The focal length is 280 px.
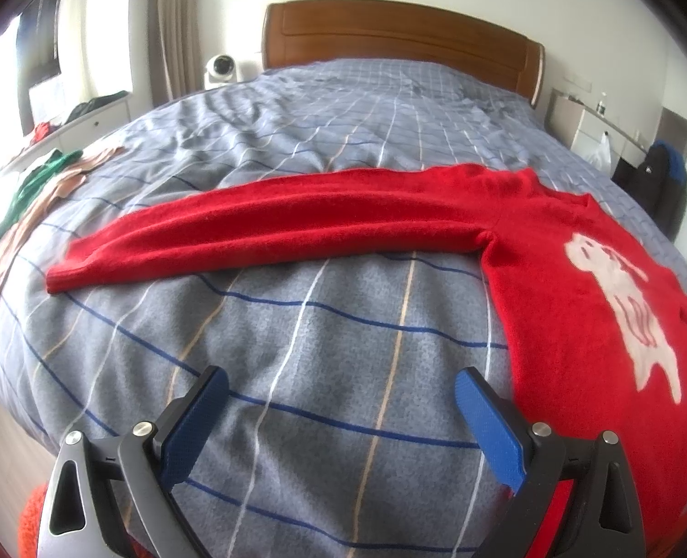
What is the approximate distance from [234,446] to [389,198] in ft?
0.573

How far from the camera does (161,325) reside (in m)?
0.118

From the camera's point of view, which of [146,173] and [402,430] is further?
[146,173]

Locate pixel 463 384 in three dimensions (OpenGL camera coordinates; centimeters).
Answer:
(4.7, -4.1, -9.8)

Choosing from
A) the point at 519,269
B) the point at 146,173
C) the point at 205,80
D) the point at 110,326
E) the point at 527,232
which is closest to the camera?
the point at 110,326

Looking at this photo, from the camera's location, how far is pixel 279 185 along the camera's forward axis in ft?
0.662

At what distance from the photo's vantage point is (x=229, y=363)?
11.3cm

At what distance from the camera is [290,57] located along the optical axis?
1.339m

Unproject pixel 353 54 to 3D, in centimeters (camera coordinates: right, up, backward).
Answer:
(5.9, 130.5, -125.5)

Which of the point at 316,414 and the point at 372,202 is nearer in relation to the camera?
the point at 316,414

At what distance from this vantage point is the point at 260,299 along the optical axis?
13.8 centimetres

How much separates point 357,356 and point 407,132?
38.9 centimetres

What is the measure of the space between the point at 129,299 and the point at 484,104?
1382mm

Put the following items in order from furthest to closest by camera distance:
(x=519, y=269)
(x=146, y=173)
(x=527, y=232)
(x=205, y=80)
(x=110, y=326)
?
1. (x=205, y=80)
2. (x=146, y=173)
3. (x=527, y=232)
4. (x=519, y=269)
5. (x=110, y=326)

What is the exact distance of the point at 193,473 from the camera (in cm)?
8.2

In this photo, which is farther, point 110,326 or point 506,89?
point 506,89

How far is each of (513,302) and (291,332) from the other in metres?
0.119

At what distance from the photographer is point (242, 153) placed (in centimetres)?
26.9

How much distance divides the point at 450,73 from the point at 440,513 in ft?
5.030

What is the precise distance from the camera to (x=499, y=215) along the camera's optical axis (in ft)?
0.678

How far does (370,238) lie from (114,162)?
413 millimetres

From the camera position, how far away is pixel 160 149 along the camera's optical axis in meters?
0.318

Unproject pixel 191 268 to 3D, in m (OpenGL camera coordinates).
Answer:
(-0.085, 0.006, -0.141)
